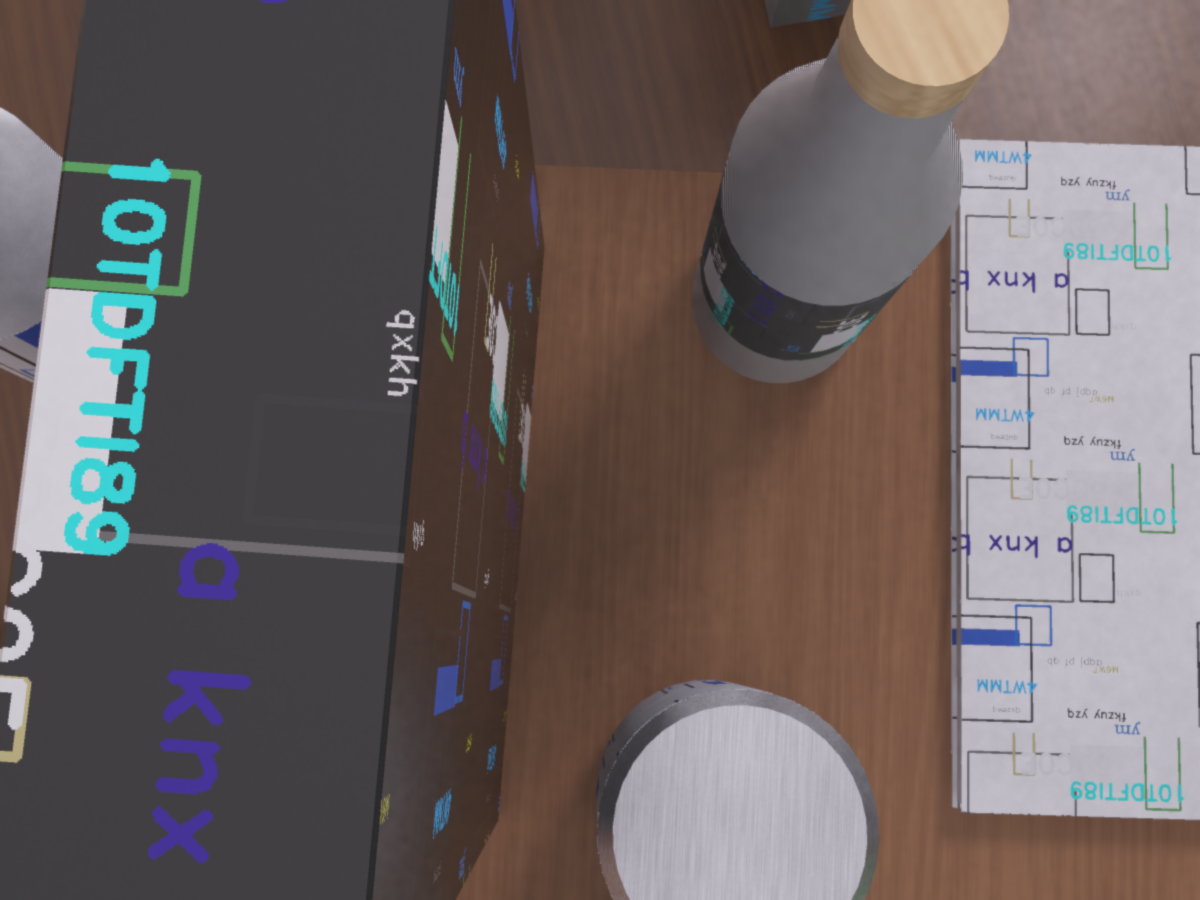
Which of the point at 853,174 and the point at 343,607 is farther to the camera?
the point at 853,174

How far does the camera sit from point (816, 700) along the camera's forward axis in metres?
0.49

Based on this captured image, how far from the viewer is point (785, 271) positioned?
14.48 inches

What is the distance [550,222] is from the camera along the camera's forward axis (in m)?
0.51

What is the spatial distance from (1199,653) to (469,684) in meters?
0.27

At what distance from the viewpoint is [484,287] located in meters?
0.29

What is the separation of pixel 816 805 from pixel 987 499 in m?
0.15

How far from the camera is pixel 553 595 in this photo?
49.0 centimetres

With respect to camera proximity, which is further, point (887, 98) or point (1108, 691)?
point (1108, 691)

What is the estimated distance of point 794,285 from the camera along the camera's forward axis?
0.38m

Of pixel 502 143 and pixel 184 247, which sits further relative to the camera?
pixel 502 143

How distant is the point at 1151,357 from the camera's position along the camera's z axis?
1.602 ft

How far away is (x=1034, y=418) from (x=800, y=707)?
161 millimetres

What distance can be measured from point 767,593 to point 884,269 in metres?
0.16

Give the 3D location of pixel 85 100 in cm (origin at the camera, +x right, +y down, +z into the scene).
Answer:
(-7.4, -5.0, 20.7)

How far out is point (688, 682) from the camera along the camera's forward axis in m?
0.47

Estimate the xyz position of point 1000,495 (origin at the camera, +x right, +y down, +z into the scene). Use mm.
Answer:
(134, 15, 482)
